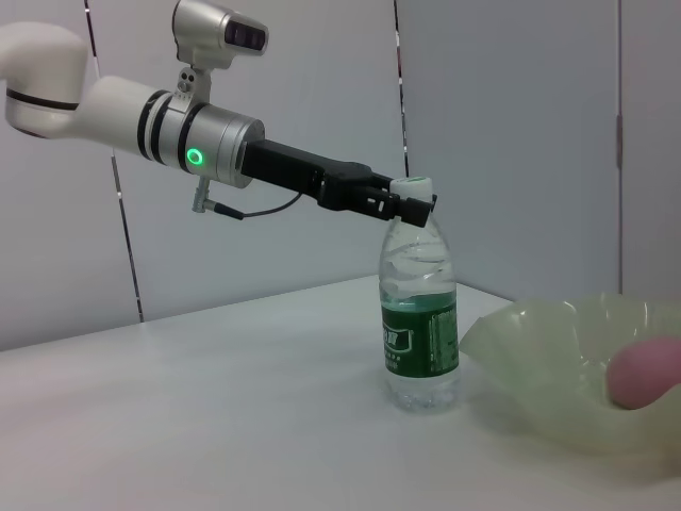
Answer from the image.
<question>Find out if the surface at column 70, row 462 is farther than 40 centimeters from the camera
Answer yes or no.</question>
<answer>Yes.</answer>
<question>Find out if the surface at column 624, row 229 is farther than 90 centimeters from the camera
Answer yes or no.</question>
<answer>No.</answer>
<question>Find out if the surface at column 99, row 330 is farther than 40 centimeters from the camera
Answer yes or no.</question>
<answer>Yes.</answer>
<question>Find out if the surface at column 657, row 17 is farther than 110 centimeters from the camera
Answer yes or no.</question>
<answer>No.</answer>
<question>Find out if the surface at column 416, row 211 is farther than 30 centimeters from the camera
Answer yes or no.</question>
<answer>Yes.</answer>
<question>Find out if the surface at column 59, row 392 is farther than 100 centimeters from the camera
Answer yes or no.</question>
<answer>No.</answer>
